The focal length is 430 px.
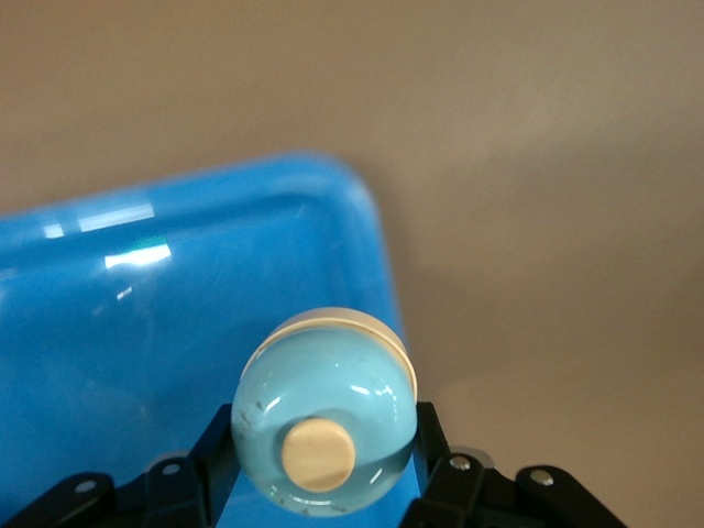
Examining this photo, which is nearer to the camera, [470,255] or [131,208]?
[131,208]

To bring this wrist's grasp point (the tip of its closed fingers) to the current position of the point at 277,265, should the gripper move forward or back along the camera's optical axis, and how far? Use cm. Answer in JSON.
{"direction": "forward", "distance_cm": 5.8}

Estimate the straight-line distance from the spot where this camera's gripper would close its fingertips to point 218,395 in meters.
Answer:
0.090

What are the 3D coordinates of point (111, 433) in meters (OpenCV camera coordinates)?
(-0.133, 0.092, 0.231)

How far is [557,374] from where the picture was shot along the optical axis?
0.234 m

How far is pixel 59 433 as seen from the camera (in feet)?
0.757

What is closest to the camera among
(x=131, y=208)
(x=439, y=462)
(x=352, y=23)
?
(x=439, y=462)

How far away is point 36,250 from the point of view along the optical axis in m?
0.207

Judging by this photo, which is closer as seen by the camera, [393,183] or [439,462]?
[439,462]

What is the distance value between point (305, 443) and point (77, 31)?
23.1cm

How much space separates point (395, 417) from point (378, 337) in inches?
0.99

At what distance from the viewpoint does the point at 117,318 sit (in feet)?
0.735

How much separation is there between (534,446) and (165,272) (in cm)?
22.4

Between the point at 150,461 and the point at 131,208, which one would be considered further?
the point at 150,461

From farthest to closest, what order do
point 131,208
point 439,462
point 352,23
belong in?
1. point 352,23
2. point 131,208
3. point 439,462

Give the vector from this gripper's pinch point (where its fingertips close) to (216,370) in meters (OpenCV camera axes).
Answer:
(-0.063, -0.004, 0.063)

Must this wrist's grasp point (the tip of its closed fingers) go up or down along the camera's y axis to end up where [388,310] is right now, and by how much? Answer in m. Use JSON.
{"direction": "up", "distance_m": 0.039}

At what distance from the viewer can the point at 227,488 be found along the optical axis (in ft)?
0.439

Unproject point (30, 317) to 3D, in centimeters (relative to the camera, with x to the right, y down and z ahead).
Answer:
(-17.2, 2.7, 22.4)

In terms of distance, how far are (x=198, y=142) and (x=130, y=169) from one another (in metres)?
0.038

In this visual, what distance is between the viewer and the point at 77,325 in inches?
8.83

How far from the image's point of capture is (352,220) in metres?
0.192

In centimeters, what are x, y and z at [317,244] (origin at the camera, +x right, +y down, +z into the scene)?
(-1.9, -1.1, 22.1)

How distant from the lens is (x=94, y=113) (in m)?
0.216

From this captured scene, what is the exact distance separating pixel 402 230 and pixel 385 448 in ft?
0.423

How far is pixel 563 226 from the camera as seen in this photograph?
22.6cm

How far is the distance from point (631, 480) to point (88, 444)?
30.6 centimetres
